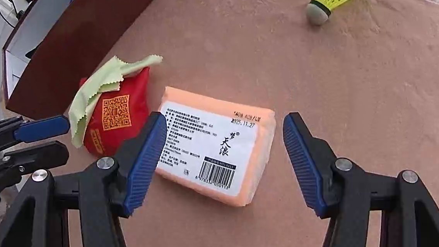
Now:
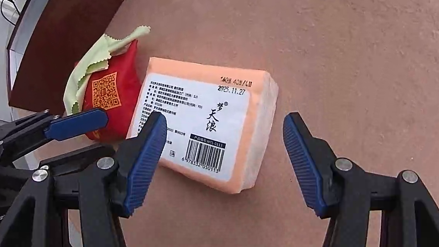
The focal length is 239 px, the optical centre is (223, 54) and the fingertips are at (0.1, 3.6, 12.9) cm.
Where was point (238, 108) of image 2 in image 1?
[248, 138]
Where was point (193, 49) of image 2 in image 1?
[205, 84]
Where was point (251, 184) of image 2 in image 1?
[253, 199]
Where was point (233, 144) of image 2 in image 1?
[242, 167]
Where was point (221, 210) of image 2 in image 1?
[224, 223]
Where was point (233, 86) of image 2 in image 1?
[245, 120]
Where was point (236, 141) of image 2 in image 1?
[244, 164]
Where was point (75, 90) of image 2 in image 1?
[84, 106]
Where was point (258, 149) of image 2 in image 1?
[261, 172]
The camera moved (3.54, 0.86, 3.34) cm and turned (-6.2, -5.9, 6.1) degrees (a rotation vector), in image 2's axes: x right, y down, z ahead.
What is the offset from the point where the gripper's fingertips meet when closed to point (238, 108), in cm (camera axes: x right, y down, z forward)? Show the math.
In image 1: (248, 138)
Lens distortion: small
Without the rotation = (248, 138) rotated by (6.2, 5.9, -6.1) degrees = (279, 107)
Shift in x = 279 − 238 = 41 px
Pixels from centre = 279 − 223 = 56 px
Depth = (focal length × move right − pixels from centre × move ahead) ÷ shift = (239 × 3.54 − 56 × 3.34) ÷ 41 = (846.06 − 187.04) ÷ 41 = 659.02 ÷ 41 = 16.1 cm
Right of the camera = (x − centre x) × depth ÷ focal length = (238 − 223) × 16.1 ÷ 239 = 1.0 cm
Down from the camera = (y − centre y) × depth ÷ focal length = (108 − 54) × 16.1 ÷ 239 = 3.6 cm
Offset = (right, down, depth) − fingertips = (1.0, 3.6, 16.1) − (0.1, 3.6, 12.9) = (0.9, 0.0, 3.2) cm
Between the fingers? no
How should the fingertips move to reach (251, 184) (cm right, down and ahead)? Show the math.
In image 1: (253, 199)
Lens distortion: large, but it mostly cancels out here
Without the rotation = (253, 199) rotated by (6.2, 5.9, -6.1) degrees = (289, 163)
Shift in x = 289 − 251 = 38 px
Pixels from centre = 289 − 223 = 66 px
Depth = (focal length × move right − pixels from centre × move ahead) ÷ shift = (239 × 3.54 − 66 × 3.34) ÷ 38 = (846.06 − 220.44) ÷ 38 = 625.62 ÷ 38 = 16.5 cm
Right of the camera ≈ 2.2 cm
Down from the camera ≈ 10.0 cm
Offset = (right, down, depth) − fingertips = (2.2, 10.0, 16.5) − (0.1, 3.6, 12.9) = (2.1, 6.4, 3.6) cm
Between the fingers? no
